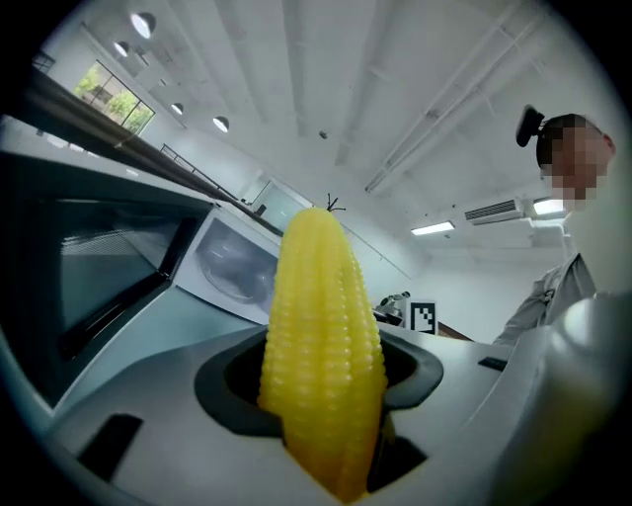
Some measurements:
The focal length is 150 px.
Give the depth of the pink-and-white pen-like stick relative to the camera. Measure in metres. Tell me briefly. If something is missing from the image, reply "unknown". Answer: unknown
Do you have the corn in sight? Write 1 for yes and 0 for no. Answer: 1
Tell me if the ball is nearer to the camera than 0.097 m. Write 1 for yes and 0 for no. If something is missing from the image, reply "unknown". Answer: unknown
Distance from camera to the point at column 292, row 144: does it exceed 10 m? Write 1 for yes and 0 for no. Answer: 0
